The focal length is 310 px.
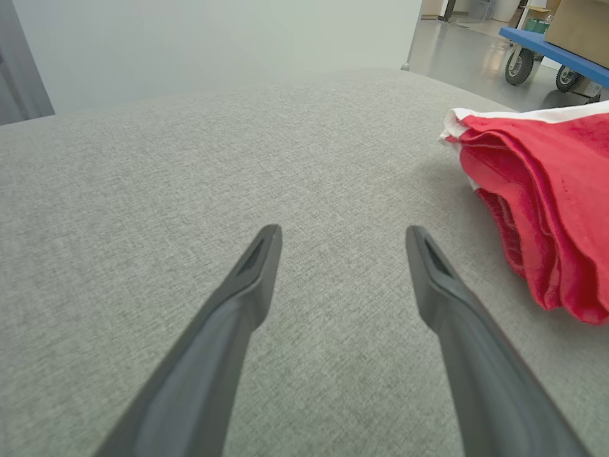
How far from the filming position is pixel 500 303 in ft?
0.491

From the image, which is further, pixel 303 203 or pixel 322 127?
pixel 322 127

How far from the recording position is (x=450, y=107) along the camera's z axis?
0.352m

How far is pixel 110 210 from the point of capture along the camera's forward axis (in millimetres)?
168

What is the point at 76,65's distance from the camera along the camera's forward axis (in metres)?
0.481

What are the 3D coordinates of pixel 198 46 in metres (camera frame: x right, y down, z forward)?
(-0.194, -0.337, 0.575)

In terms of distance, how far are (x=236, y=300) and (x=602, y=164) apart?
236 mm

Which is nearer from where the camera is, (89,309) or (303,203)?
(89,309)

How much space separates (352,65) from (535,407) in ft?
3.132

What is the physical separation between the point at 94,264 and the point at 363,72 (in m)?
0.433

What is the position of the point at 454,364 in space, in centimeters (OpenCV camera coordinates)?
(3.5, 3.1, 6.9)

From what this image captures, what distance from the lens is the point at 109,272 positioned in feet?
0.459

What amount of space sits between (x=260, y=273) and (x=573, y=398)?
14.8 centimetres

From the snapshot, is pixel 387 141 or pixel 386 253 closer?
pixel 386 253

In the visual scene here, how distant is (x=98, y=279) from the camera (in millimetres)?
137

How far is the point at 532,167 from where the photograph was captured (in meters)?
0.155

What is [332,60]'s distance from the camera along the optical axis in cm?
80.1
